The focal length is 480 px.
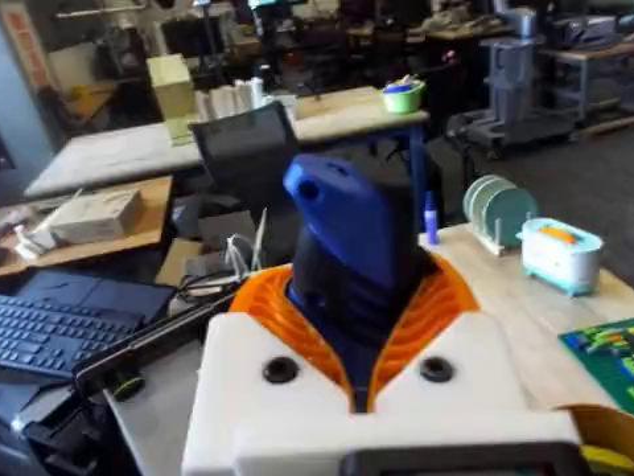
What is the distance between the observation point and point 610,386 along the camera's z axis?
0.583 metres

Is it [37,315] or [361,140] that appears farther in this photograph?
[361,140]

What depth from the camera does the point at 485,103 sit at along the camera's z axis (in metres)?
4.095

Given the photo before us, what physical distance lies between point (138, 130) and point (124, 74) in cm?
189.3

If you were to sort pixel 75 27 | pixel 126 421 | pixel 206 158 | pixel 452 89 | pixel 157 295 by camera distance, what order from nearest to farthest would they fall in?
pixel 126 421, pixel 157 295, pixel 206 158, pixel 452 89, pixel 75 27

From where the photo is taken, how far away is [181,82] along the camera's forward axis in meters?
2.118

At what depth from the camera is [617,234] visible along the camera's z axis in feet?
7.665

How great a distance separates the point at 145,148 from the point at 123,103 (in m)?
1.955

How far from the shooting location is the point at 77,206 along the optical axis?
58.52 inches

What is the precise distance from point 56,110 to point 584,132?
3630 millimetres

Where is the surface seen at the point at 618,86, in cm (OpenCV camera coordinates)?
(240.9, -121.1, 367.4)

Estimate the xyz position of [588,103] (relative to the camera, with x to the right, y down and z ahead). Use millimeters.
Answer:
(2097, -1039, 3578)

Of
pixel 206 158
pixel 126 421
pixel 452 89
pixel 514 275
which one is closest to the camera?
pixel 126 421

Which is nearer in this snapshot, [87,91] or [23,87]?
[23,87]

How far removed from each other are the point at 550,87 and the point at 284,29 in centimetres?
235.9

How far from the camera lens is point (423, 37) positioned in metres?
4.055

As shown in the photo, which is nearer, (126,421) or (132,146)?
(126,421)

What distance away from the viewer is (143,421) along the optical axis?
12.62 inches

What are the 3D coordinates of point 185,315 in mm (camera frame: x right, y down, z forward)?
(-92, 54, 347)

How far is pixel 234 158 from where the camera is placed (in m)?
1.847

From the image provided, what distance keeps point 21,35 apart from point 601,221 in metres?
3.376

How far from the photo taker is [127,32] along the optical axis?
3902 millimetres

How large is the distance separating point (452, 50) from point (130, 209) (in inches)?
130.91
